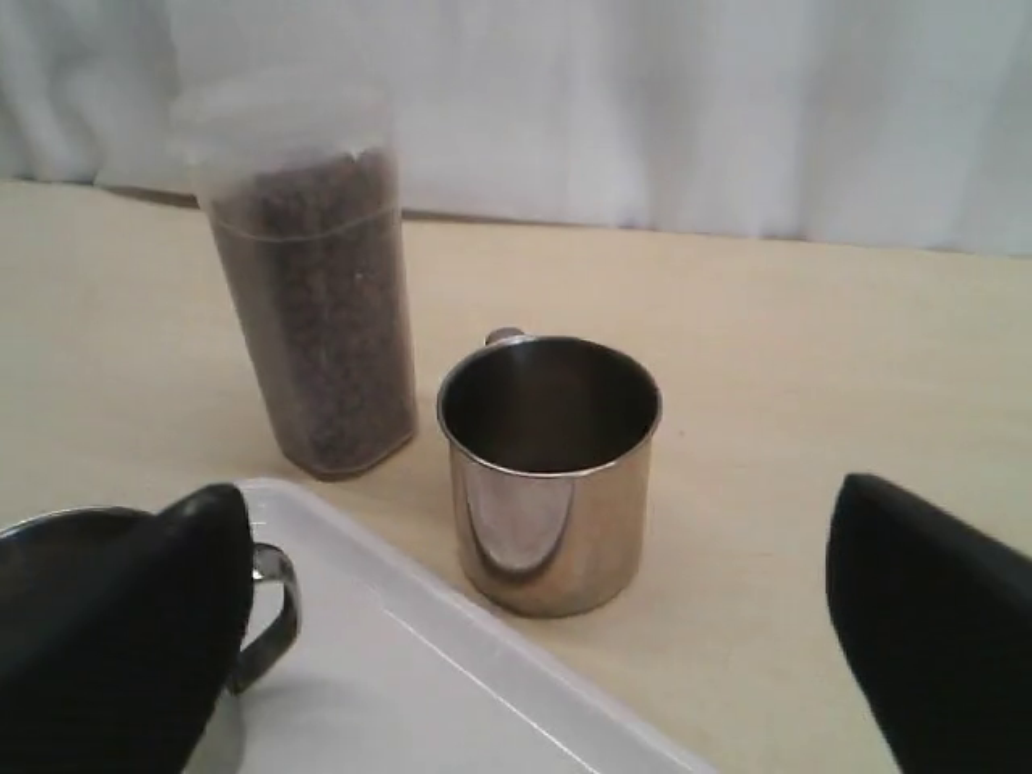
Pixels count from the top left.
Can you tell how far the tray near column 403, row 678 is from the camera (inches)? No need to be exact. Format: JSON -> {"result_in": 11}
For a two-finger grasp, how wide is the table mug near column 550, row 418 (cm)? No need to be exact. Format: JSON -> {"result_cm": 7}
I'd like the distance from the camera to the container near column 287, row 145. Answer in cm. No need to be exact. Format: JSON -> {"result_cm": 29}
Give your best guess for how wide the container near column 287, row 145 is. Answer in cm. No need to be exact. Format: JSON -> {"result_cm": 7}
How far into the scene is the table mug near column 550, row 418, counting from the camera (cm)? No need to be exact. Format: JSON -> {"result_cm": 34}
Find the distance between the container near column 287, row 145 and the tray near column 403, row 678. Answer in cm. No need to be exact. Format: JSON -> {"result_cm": 20}
